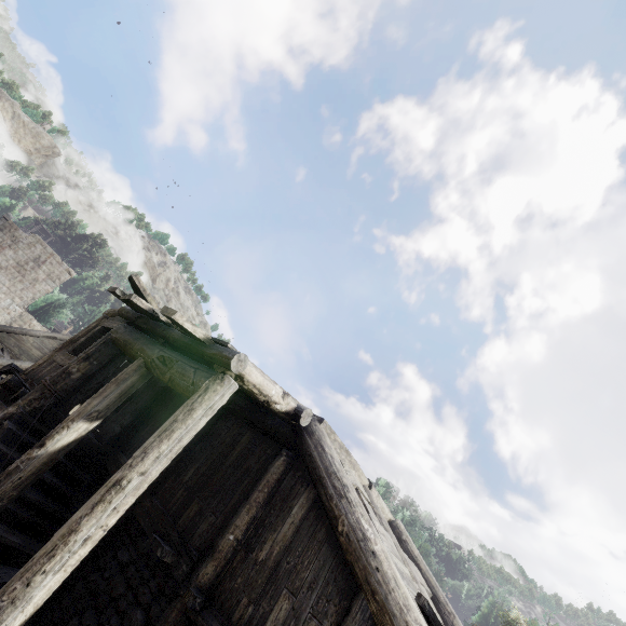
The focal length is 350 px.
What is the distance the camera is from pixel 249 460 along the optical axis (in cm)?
662

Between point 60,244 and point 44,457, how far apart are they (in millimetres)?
76428

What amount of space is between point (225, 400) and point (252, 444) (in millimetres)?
2061

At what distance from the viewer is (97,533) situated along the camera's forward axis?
13.7ft

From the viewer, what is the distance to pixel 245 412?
748 cm

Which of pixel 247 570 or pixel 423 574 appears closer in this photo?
pixel 247 570

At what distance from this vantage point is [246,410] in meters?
7.50

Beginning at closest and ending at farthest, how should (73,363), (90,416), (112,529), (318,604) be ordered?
(318,604)
(90,416)
(112,529)
(73,363)

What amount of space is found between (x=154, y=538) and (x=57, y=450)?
6.93ft

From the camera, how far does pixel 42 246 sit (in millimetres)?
27863

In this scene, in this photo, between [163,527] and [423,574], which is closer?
[163,527]

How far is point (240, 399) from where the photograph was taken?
7.90m

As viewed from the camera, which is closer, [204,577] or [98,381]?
[204,577]

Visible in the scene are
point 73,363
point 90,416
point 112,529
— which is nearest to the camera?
point 90,416

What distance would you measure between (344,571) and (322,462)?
1507mm

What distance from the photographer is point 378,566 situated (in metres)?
4.43

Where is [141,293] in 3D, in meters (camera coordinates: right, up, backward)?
(-3.65, 0.42, -7.44)

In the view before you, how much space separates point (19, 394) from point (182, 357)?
167 inches

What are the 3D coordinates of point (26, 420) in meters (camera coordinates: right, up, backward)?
(-5.83, -2.19, -7.19)

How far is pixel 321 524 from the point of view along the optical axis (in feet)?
17.2

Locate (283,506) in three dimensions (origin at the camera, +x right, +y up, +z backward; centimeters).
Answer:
(-48, -314, -568)

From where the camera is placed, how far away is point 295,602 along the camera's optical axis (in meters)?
4.61

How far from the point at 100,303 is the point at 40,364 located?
73.6 metres
